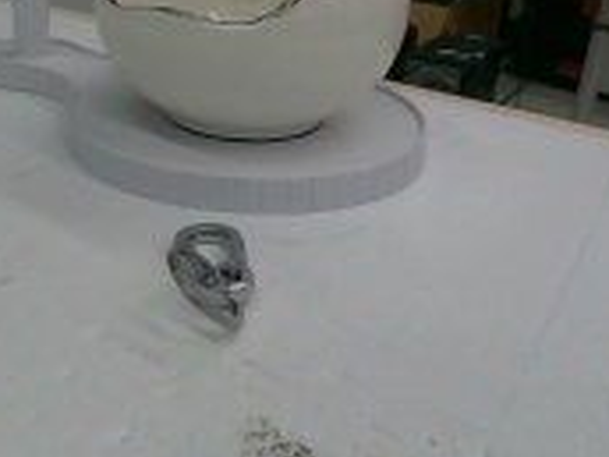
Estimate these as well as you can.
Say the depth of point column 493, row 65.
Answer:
roughly 1.899 metres
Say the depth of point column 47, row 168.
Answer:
roughly 0.312 metres
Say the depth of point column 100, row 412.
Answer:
roughly 0.191 metres
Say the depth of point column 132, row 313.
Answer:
roughly 0.230 metres
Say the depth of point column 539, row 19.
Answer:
roughly 2.649 metres
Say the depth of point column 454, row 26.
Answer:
roughly 2.515 metres
